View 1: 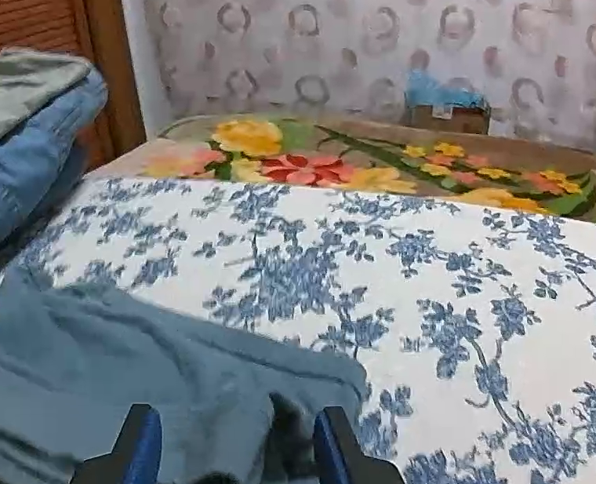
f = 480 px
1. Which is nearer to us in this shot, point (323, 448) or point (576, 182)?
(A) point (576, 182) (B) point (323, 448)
B
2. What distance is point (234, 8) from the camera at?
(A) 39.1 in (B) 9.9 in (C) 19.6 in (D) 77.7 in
D
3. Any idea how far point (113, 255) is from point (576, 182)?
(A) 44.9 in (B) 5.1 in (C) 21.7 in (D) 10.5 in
A
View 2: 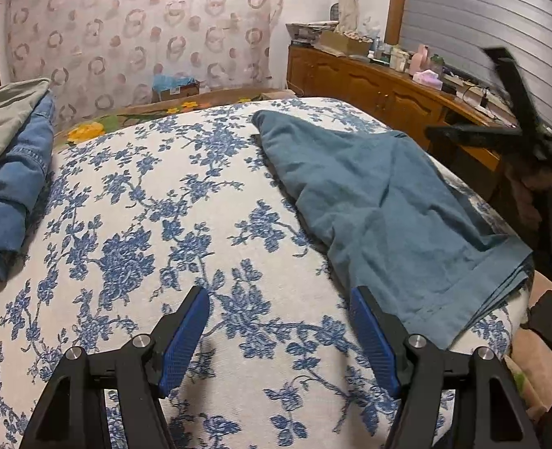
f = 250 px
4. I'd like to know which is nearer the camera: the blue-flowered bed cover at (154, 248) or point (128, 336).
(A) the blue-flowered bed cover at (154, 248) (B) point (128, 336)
B
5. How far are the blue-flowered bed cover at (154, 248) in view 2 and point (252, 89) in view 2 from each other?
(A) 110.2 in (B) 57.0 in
B
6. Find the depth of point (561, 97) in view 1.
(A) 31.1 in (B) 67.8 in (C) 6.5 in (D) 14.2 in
B
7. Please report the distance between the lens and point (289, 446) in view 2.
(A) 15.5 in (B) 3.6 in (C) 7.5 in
B
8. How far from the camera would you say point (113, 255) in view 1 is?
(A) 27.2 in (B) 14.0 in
B
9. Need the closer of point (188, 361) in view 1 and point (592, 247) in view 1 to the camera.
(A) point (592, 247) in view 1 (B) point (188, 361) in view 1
B
